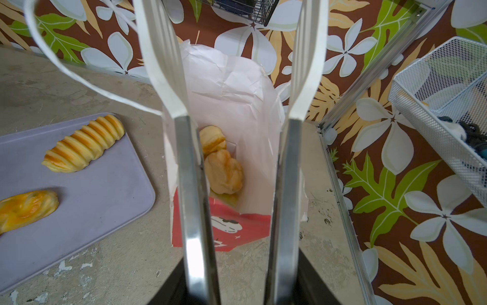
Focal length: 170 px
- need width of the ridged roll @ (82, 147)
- 63 millimetres
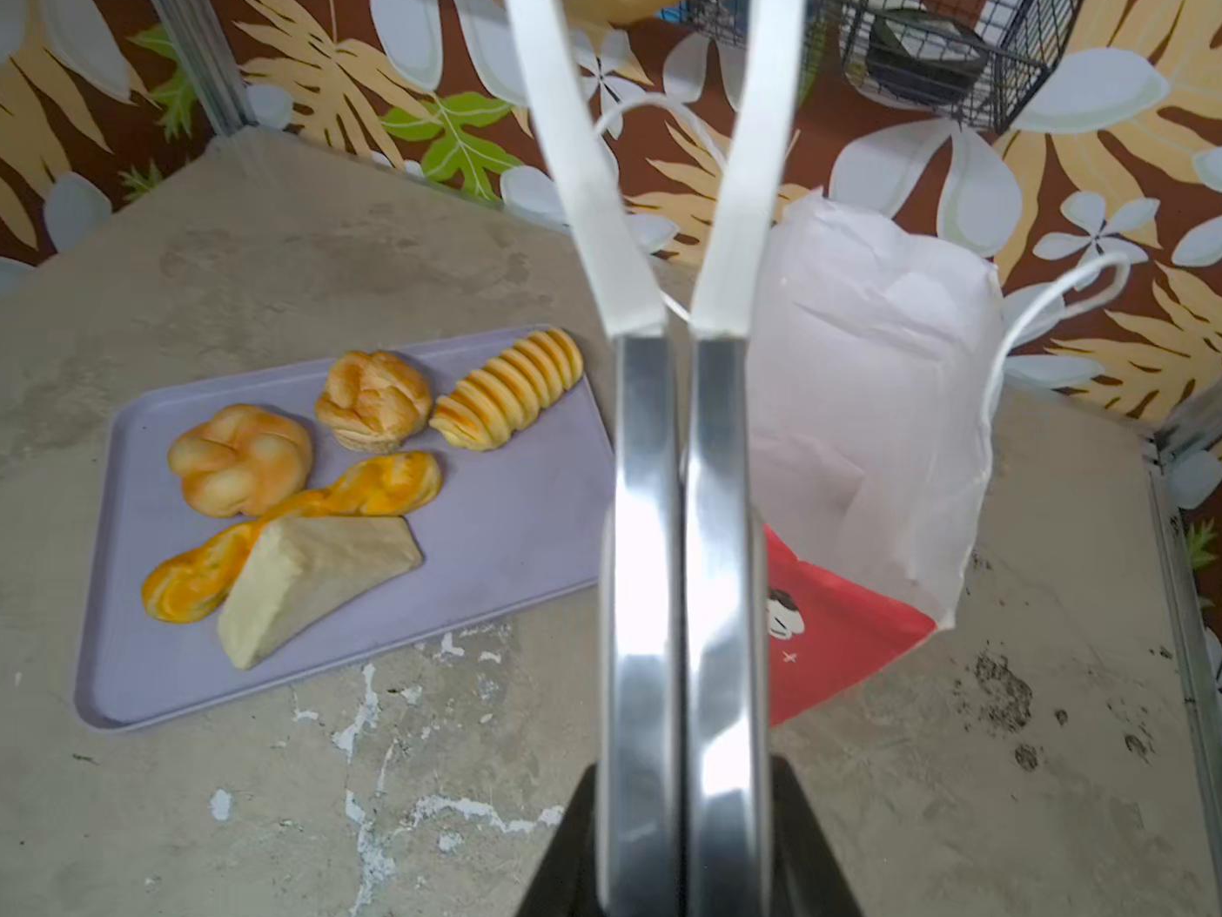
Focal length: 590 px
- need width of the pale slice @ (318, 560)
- 69 millimetres
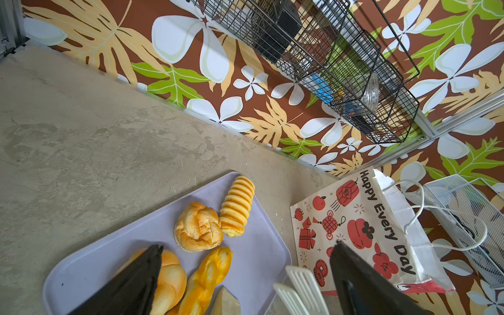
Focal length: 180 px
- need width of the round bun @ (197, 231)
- 85 millimetres
